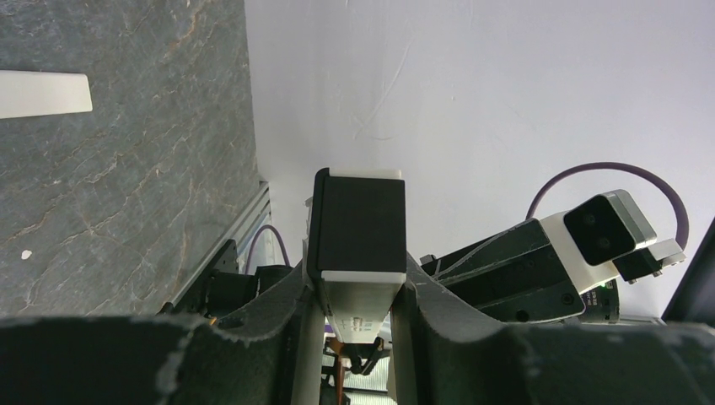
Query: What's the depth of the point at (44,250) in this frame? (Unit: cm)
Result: Close to 26.4 centimetres.
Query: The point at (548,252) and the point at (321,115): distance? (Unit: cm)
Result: Straight line: 53.8 centimetres.
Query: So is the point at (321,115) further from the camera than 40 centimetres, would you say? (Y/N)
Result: Y
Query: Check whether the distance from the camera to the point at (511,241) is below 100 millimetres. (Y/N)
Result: N
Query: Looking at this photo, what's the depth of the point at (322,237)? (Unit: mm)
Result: Depth: 84 millimetres.
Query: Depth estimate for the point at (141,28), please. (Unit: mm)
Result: Roughly 349 millimetres from the viewpoint.
